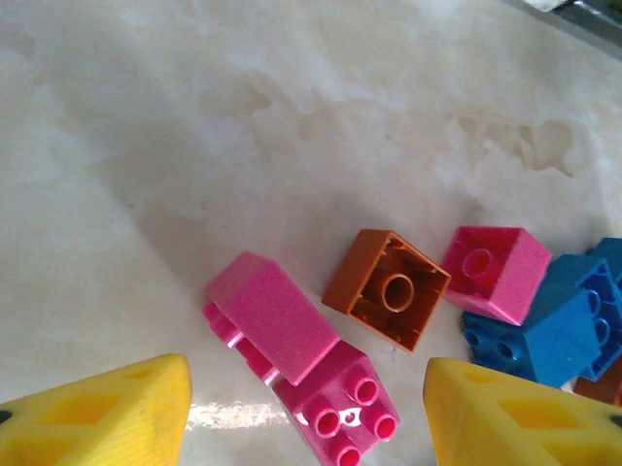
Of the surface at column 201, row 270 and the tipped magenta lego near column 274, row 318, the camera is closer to the tipped magenta lego near column 274, row 318.
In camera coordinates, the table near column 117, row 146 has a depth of 11 cm.
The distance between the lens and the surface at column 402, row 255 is 14 cm.
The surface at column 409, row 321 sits 14 cm from the camera.
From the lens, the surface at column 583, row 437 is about 6 cm away.
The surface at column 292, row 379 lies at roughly 11 cm from the camera.
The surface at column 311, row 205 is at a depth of 14 cm.
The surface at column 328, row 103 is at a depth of 14 cm.
